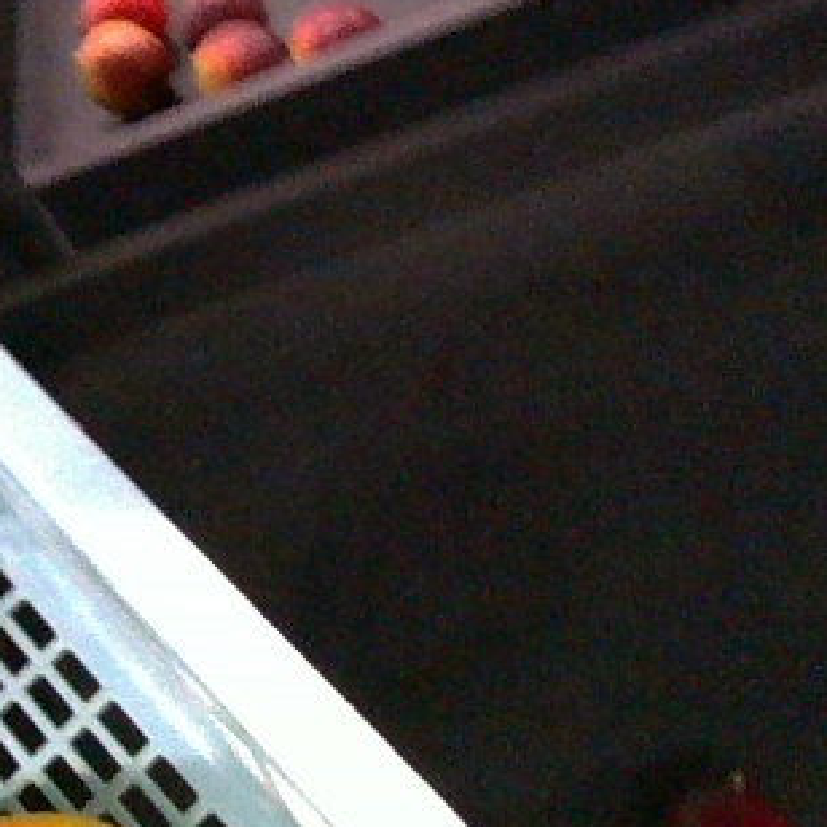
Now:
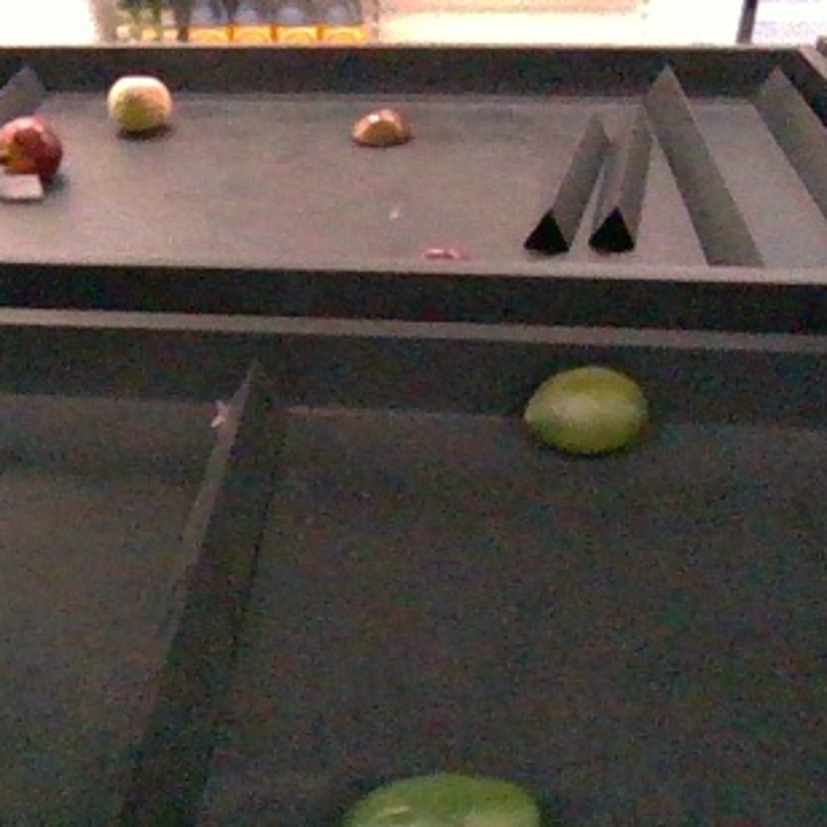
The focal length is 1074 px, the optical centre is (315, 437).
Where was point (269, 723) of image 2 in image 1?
hidden
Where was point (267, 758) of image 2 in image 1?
out of view
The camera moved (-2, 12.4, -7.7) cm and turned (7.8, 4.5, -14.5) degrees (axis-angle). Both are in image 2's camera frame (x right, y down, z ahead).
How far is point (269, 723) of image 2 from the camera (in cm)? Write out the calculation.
Same point in image 1: hidden, so can't triangulate
Depth ≈ 62.6 cm
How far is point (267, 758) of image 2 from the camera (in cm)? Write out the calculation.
Same point in image 1: out of view, so can't triangulate
Depth ≈ 60.5 cm
